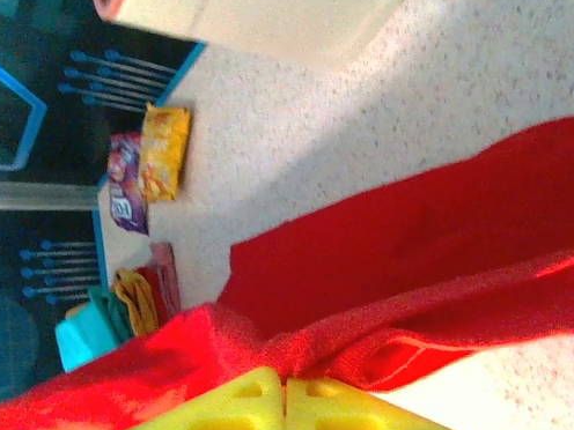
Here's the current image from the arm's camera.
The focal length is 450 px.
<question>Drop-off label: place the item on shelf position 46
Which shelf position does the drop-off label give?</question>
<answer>Position 46</answer>
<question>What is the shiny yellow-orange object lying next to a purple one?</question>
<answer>It looks like a snack packet.</answer>
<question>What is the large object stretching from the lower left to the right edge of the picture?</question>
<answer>It is a red cloth.</answer>
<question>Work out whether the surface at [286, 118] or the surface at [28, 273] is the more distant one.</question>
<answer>the surface at [28, 273]</answer>
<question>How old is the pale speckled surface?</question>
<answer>Can't tell from the photo.</answer>
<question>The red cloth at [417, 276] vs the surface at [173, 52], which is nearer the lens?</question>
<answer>the red cloth at [417, 276]</answer>
